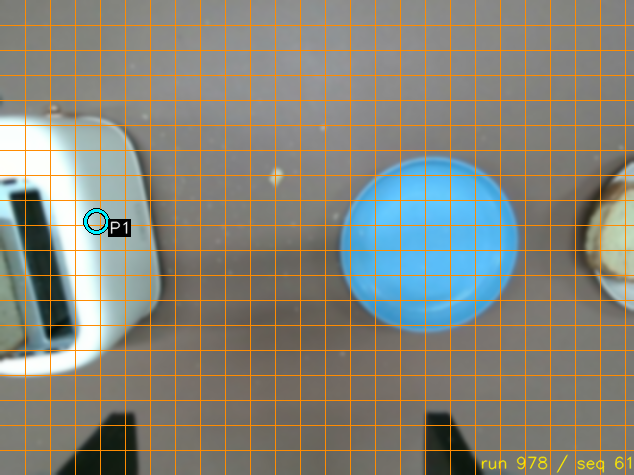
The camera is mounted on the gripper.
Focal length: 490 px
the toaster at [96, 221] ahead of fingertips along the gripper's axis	26 cm
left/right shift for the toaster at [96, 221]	18 cm left
